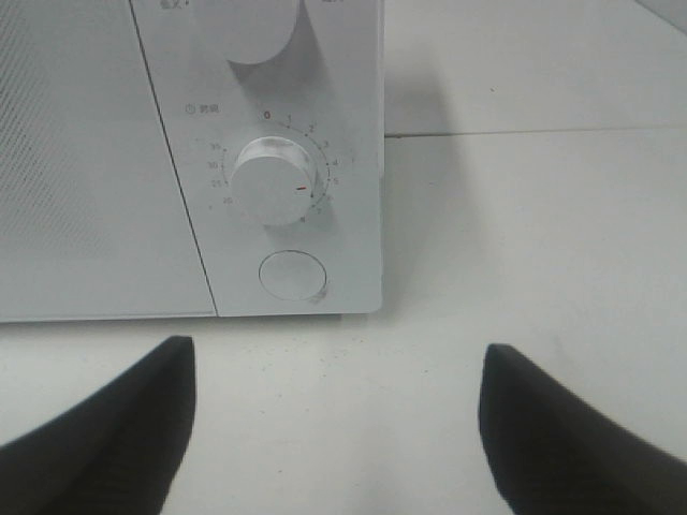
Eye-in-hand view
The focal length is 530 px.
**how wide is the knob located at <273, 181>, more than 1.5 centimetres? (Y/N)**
Y.

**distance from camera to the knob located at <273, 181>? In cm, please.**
Around 23.0 centimetres.

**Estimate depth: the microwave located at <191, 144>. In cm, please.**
Around 23.7 centimetres.

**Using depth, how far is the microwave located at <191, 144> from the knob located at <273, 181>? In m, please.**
Around 0.041 metres.

